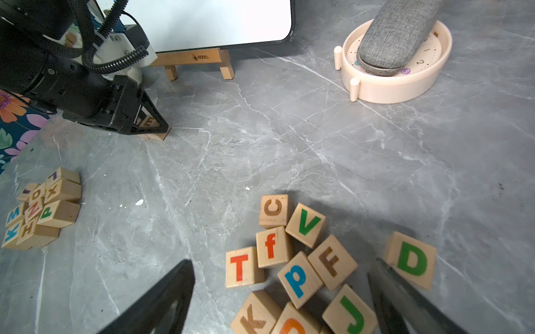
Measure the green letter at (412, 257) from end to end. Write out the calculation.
Actual size: about 2.0 cm
Edges: (407, 272), (417, 247)
Apparent size = sqrt((417 - 407)^2 + (272 - 247)^2) = 27 px
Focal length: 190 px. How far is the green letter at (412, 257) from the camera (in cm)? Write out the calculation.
Depth = focal length * actual size / apparent size = 190 * 2.0 / 27 = 14.1 cm
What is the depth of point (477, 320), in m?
0.142
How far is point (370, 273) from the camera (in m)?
0.094
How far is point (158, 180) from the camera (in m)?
0.297
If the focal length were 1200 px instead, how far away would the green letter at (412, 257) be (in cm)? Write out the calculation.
Depth = focal length * actual size / apparent size = 1200 * 2.0 / 27 = 88.9 cm
